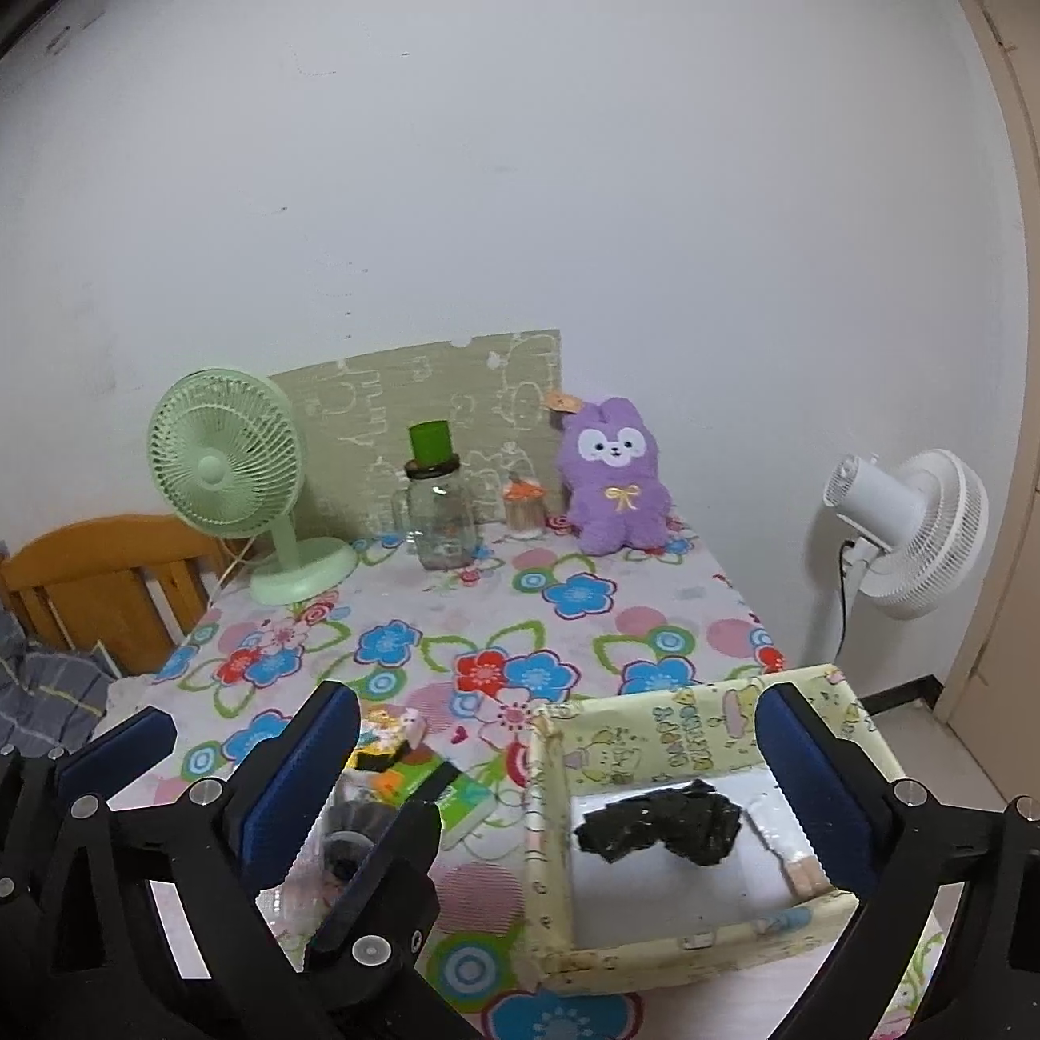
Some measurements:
The purple plush bunny is approximately 0.120 m in width.
The purple plush bunny at <620, 503> lies at a distance from the white floor fan at <918, 518> of about 0.472 m.
